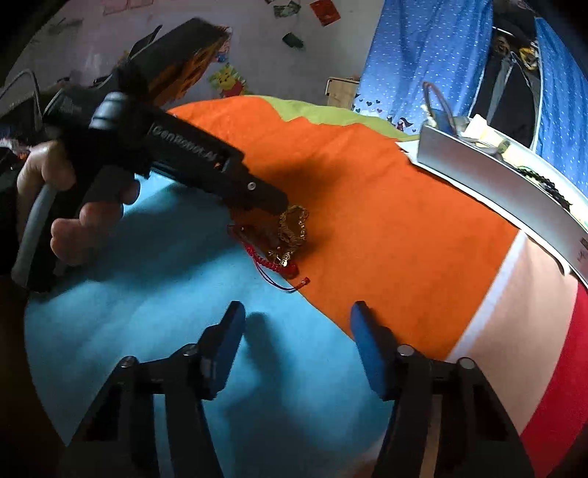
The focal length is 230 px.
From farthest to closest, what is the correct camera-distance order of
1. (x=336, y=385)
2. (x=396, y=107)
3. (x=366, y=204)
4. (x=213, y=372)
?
(x=396, y=107) > (x=366, y=204) > (x=336, y=385) > (x=213, y=372)

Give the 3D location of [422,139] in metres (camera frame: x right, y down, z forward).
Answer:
(0.112, -0.096, 0.159)

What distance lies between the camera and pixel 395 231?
14.7cm

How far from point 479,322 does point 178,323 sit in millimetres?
179

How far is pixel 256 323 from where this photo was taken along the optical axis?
12.4 cm

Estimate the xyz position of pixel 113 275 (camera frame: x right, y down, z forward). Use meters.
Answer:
(-0.131, 0.020, 0.123)

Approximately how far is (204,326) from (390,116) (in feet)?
4.122

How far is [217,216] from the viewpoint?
185 millimetres

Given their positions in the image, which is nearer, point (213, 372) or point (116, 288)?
point (213, 372)

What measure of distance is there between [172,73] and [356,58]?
2813mm

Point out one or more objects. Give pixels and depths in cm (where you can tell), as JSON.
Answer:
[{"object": "cloth", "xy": [386, 206], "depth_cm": 16.2}, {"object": "gold chain", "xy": [294, 228]}]

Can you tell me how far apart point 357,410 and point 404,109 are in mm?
1229

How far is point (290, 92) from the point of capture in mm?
1885

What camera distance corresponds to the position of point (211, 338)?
8.2 cm

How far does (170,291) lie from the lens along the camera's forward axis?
5.32 inches

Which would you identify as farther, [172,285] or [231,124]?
[231,124]

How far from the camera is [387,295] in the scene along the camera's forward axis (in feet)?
0.401

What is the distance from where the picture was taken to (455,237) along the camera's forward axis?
0.127 m
